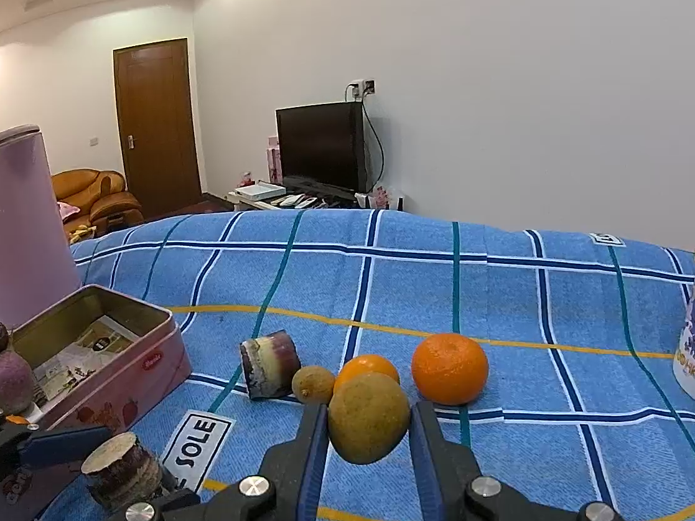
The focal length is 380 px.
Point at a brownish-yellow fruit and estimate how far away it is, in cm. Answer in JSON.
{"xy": [369, 407], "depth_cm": 11.0}
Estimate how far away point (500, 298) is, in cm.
30.0
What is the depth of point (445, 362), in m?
0.217
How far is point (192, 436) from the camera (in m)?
0.204
